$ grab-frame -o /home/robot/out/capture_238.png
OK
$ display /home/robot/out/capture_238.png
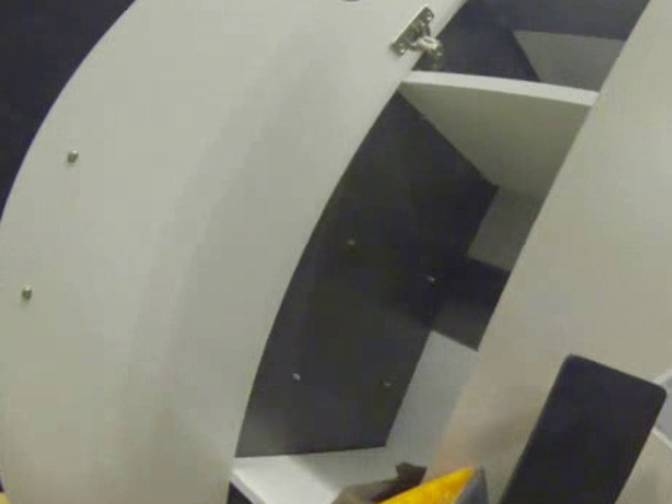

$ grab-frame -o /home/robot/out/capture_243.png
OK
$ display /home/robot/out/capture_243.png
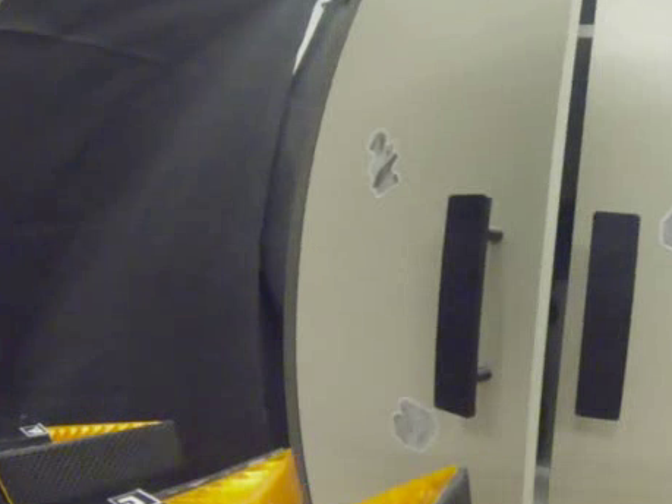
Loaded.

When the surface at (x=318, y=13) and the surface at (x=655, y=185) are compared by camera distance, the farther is the surface at (x=318, y=13).
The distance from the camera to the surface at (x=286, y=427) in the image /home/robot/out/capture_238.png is 480 millimeters.
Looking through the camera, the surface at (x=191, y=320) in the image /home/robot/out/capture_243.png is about 898 millimeters away.
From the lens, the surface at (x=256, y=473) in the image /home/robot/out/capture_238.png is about 430 millimeters away.
